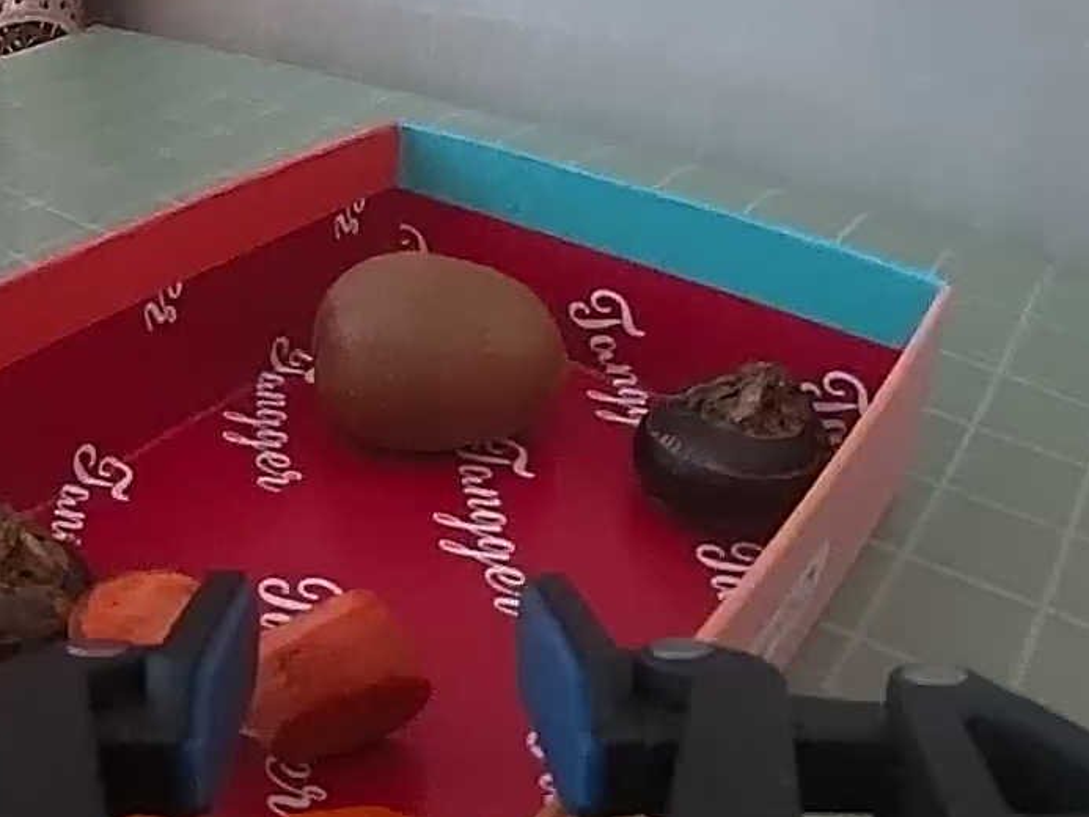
**Question:** Which edge of the photo, left or right, is the orange carrot-like chunk nearer to?
**Answer:** Left.

**Question:** Wiping the photo from its right edge toward its left edge, which gets reached sooner, the orange carrot-like chunk or the dark round fruit at column 734, row 443?
**Answer:** The dark round fruit.

**Question:** If this photo were rotated a full 360 degrees, would the dark round fruit at column 734, row 443 end up to the right or left of the brown kiwi?
**Answer:** Right.

**Question:** Cutting away the image from the bottom up, is the dark round fruit at column 734, row 443 gone before the orange carrot-like chunk?
**Answer:** No.

